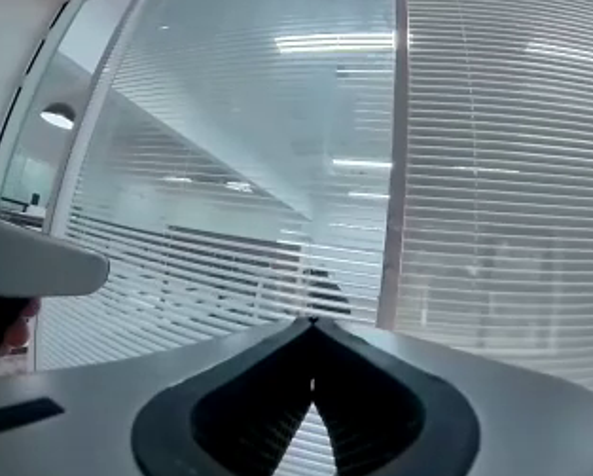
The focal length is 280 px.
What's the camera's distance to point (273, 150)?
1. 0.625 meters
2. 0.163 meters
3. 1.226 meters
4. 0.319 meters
1.
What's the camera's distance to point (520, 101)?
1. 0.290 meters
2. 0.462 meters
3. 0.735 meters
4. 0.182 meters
2.
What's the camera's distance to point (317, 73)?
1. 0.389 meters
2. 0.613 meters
2.
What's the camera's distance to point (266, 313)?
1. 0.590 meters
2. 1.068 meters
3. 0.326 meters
1.
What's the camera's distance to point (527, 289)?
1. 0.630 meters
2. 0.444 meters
2.
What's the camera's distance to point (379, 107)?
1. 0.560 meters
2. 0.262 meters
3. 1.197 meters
1.
